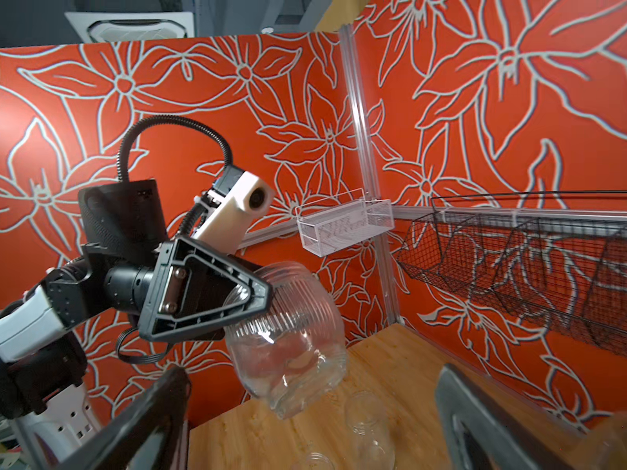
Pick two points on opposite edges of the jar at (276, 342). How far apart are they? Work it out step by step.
Real size: about 7.8 cm
Edge pixels: (236, 371), (333, 302)
Size in the image = sqrt((333 - 236)^2 + (371 - 302)^2) = 119 px
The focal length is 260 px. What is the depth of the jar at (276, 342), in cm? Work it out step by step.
Depth = focal length * real size / size in the image = 260 * 7.8 / 119 = 17.0 cm
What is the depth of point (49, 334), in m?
0.308
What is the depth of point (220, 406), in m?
0.791
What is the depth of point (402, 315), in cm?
96.1
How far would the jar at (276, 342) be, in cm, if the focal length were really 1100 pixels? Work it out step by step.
Depth = focal length * real size / size in the image = 1100 * 7.8 / 119 = 72.1 cm
